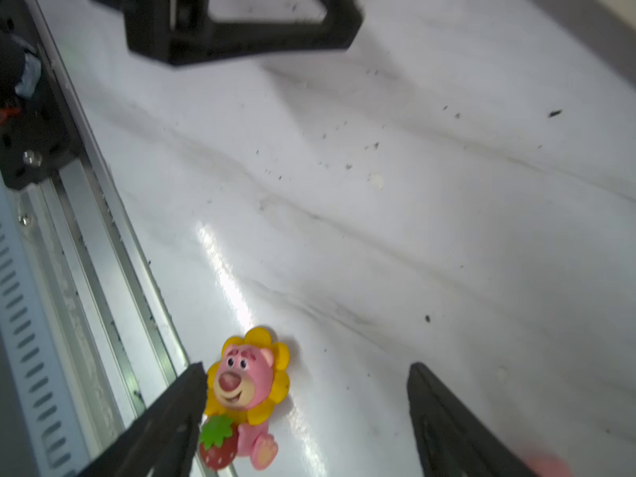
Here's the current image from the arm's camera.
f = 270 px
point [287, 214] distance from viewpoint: 0.198 metres
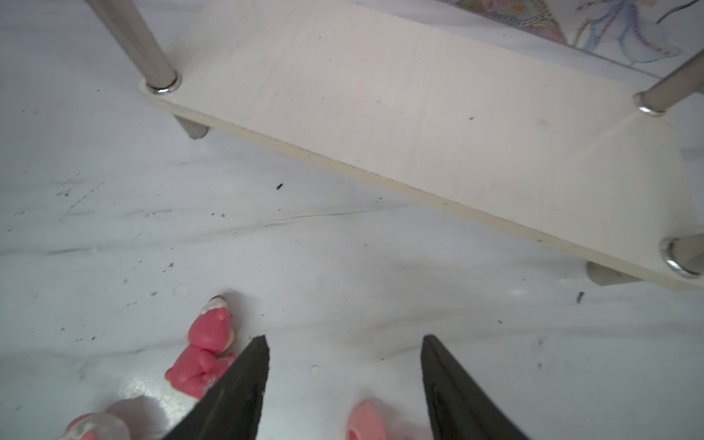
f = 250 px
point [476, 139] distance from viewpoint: 0.225 metres
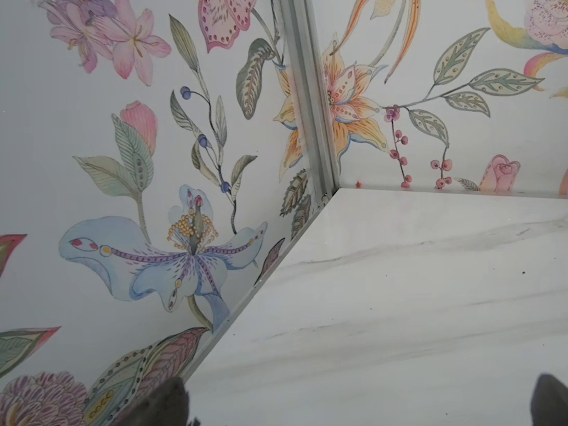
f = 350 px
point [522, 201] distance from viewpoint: 0.405 metres
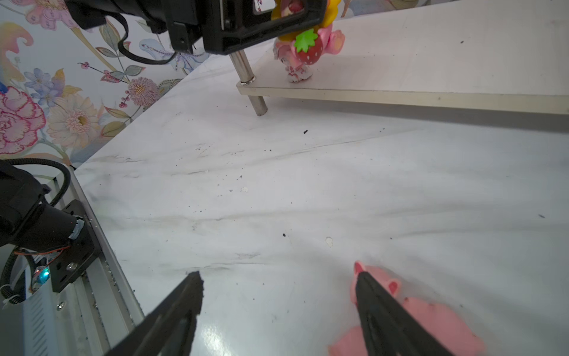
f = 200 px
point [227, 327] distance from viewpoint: 0.195 metres
